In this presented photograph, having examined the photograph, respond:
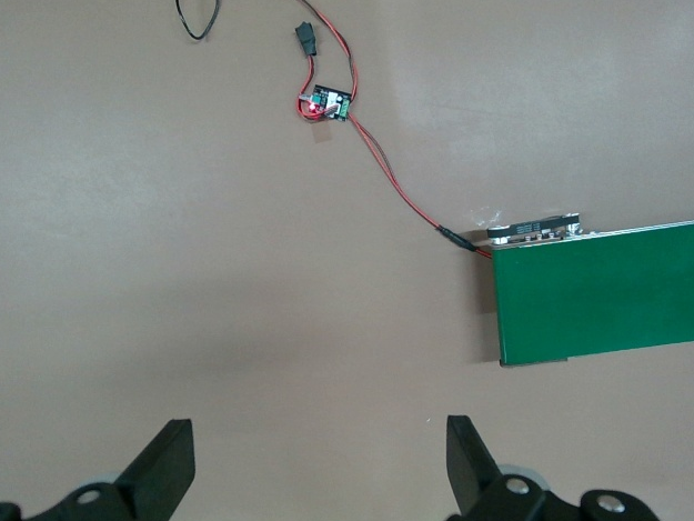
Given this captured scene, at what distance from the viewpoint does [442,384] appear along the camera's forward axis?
24.37 inches

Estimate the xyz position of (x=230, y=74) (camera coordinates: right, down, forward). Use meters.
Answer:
(-0.151, -0.241, 0.559)

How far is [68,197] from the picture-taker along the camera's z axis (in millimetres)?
590

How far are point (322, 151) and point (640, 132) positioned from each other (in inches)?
16.36

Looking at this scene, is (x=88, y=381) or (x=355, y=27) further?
(x=88, y=381)

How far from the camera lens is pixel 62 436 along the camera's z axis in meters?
0.65

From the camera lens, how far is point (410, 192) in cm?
57.7

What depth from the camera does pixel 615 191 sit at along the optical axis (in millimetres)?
568

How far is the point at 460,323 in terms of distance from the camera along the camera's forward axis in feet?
1.98

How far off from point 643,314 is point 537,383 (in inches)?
6.71

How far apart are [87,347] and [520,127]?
0.68 m

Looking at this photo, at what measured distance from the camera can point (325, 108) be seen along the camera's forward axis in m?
0.55

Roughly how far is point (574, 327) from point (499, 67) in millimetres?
342

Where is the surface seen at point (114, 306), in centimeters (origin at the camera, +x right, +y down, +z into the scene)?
(-33.2, 6.5, 61.3)

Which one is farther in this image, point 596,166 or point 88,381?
point 88,381

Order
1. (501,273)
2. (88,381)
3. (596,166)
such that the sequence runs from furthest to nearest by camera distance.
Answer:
(88,381) > (596,166) > (501,273)

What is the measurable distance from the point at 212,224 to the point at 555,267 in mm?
447

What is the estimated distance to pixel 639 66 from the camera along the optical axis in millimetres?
543

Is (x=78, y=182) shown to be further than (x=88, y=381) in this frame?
No

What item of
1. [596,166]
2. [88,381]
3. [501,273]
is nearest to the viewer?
[501,273]

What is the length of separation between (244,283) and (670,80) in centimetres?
61.7

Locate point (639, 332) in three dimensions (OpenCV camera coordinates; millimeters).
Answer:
(360, 89, 523)

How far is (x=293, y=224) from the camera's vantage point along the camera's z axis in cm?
58.9
